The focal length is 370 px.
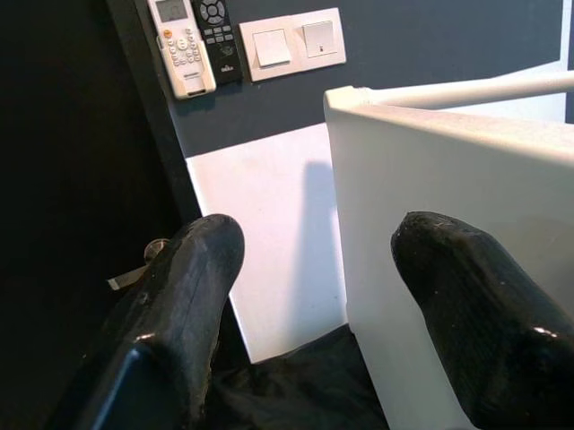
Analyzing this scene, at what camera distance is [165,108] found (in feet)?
1.68

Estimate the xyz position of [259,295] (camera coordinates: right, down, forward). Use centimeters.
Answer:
(-5.5, 14.6, 64.6)

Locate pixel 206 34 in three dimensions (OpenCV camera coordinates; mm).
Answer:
(-117, -251, 496)

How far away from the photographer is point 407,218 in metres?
0.10

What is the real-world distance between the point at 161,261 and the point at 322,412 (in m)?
0.53

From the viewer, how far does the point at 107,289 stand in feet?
2.12

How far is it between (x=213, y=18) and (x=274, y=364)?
58.3 centimetres

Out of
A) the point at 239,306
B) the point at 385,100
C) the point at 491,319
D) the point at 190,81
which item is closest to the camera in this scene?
the point at 491,319

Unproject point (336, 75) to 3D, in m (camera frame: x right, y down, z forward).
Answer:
(0.076, -0.229, 0.589)

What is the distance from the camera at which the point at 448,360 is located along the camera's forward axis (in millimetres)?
75

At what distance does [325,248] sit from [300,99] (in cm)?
26.3

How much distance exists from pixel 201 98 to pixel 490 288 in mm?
531

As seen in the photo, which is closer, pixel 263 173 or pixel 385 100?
pixel 385 100

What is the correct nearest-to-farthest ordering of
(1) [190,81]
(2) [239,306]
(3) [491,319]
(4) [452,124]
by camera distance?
(3) [491,319]
(4) [452,124]
(1) [190,81]
(2) [239,306]

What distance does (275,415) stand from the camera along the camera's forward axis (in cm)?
52.3

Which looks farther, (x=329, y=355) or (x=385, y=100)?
(x=329, y=355)

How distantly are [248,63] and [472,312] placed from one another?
536 mm

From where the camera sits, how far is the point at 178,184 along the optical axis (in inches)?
21.54

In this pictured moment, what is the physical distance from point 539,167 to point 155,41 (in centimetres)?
49.6

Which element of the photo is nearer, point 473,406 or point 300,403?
point 473,406

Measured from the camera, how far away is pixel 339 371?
59.3 centimetres

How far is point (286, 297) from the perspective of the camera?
0.66m

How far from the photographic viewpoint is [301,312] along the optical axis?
0.68 metres
